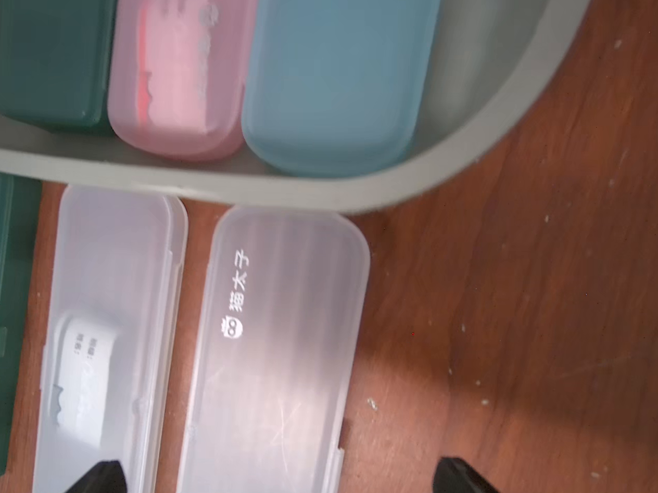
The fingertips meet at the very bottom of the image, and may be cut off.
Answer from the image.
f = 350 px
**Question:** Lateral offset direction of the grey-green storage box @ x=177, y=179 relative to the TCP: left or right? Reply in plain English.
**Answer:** Relative to my fingers, the grey-green storage box @ x=177, y=179 is on my left.

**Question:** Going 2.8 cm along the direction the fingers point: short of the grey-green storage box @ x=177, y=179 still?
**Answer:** yes

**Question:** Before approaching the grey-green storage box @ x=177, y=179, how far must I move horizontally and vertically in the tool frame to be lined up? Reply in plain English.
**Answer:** The sideways and vertical offset from the gripper's axis to the grey-green storage box @ x=177, y=179 is 3.7 cm to the left and 6.5 cm up.

